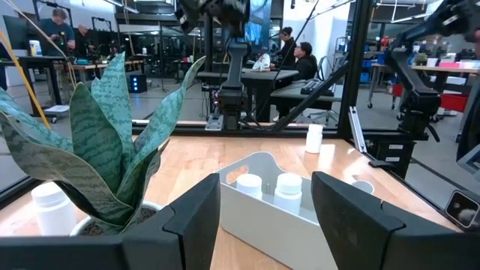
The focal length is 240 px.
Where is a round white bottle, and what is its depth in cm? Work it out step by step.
Pixel: (287, 198)
Endpoints: (274, 190), (302, 195)
Size in pixels = √((302 − 274)² + (195 − 190)²) = 28 px
Actual size ≈ 4.0 cm
Distance = focal length × actual size ÷ size in pixels = 240 × 4.0 ÷ 28 = 34.3 cm
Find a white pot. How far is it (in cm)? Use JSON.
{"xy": [76, 229], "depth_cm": 24.3}
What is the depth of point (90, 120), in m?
0.19
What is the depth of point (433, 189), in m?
2.09
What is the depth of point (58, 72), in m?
3.66
